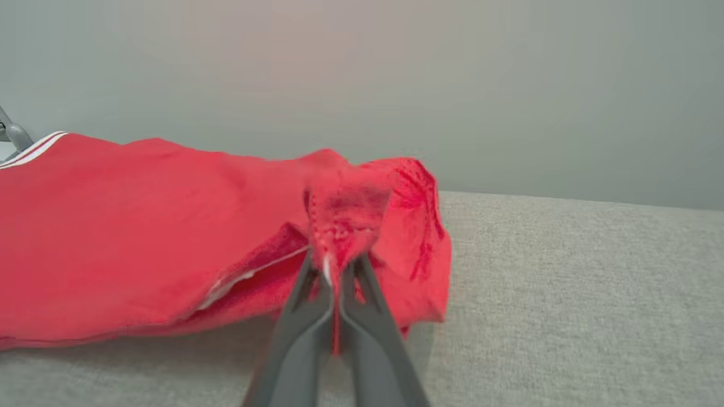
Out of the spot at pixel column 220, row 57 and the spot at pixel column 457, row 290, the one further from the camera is the spot at pixel column 220, row 57.
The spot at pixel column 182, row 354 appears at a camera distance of seventeen centimetres.
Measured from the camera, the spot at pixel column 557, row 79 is thirty-eight centimetres away.
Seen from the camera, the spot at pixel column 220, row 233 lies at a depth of twenty centimetres.
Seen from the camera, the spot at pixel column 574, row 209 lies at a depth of twenty-seven centimetres.
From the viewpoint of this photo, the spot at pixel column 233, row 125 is forty-nine centimetres away.
